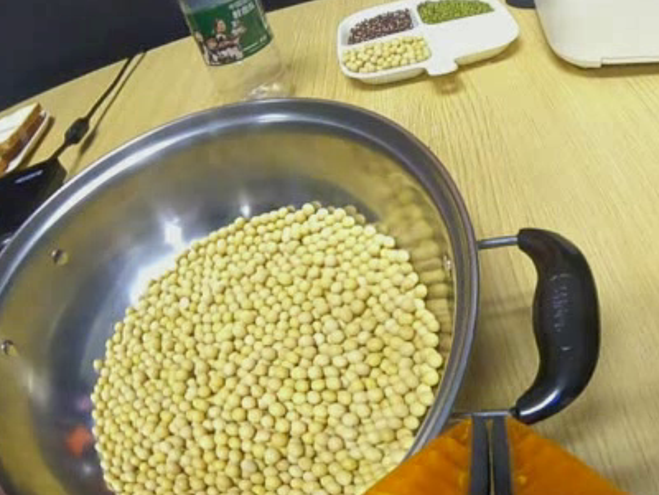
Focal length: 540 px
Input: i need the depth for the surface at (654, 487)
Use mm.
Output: 147
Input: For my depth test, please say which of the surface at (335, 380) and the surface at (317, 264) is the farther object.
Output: surface at (317, 264)
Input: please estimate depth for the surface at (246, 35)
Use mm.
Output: 368
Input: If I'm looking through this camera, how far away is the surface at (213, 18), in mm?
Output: 351
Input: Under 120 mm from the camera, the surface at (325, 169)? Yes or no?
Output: No.
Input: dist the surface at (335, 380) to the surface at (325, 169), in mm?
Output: 127
